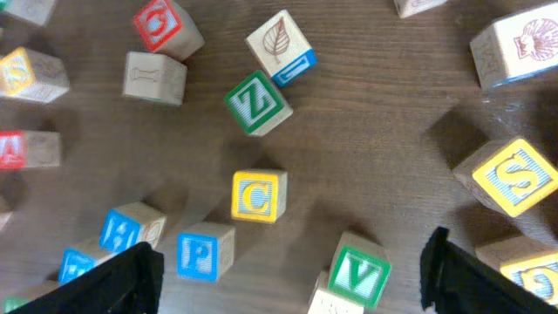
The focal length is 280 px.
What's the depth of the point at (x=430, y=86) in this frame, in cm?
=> 18.3 cm.
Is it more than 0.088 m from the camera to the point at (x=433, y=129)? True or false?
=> True.
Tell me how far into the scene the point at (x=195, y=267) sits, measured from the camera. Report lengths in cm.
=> 19.3 cm.
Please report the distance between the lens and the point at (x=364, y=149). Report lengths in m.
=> 0.194 m.
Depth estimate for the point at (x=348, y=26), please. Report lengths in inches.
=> 7.6 in.
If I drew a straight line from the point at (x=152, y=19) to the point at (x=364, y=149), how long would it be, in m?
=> 0.172 m.
